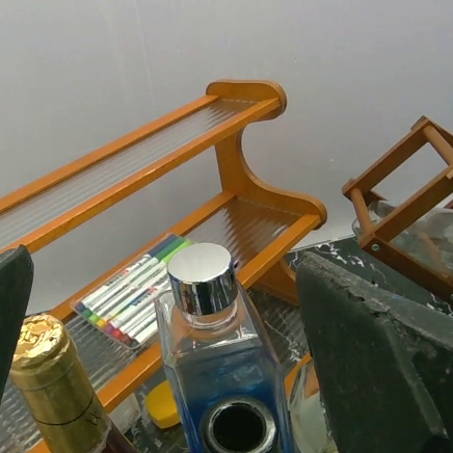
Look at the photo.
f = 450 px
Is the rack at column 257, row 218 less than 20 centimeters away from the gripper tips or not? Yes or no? No.
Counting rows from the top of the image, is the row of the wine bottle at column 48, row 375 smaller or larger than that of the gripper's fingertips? The row number is larger for the wine bottle at column 48, row 375.
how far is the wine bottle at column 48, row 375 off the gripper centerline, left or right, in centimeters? 4.5 centimeters left, roughly.
